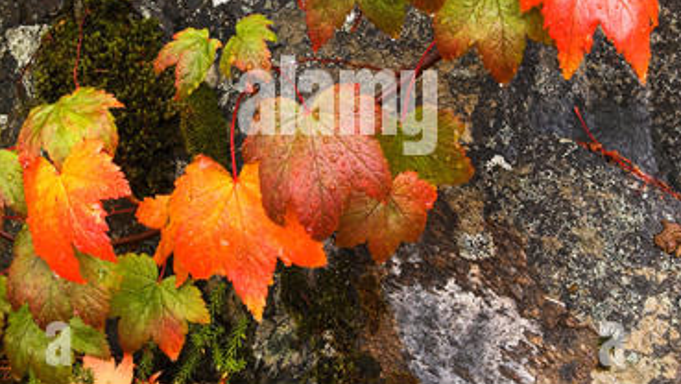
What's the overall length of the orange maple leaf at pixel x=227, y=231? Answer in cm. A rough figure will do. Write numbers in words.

Eight centimetres.

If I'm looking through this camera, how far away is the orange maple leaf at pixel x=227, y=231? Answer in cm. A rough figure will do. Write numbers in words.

Forty centimetres.

